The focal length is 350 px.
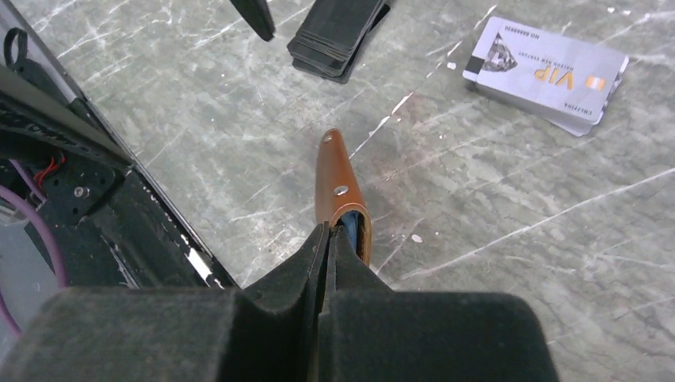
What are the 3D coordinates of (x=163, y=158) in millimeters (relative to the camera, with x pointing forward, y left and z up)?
(330, 173, 29)

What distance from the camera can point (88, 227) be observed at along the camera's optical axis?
13.00 inches

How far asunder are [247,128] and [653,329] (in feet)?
1.107

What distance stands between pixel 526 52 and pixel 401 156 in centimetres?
11.8

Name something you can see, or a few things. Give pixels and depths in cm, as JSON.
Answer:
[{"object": "black cards", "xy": [338, 36], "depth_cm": 29.4}, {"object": "tan-brown card holder", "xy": [338, 187], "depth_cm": 15.2}]

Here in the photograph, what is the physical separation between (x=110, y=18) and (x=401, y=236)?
1.278 ft

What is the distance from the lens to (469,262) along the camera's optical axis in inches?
10.04

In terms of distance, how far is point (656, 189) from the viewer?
0.772ft

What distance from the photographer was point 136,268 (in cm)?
31.5

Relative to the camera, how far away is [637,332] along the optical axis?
0.225 m

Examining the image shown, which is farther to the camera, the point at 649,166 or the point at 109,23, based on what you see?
the point at 109,23

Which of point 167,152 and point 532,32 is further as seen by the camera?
point 167,152

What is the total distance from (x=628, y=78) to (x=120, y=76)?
457mm

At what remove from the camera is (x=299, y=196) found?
0.293 meters

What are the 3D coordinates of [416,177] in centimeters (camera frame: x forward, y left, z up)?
(27.3, -5.8, 1.0)

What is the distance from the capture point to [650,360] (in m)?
0.221

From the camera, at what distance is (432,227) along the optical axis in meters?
0.265

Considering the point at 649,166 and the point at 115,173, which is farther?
the point at 115,173
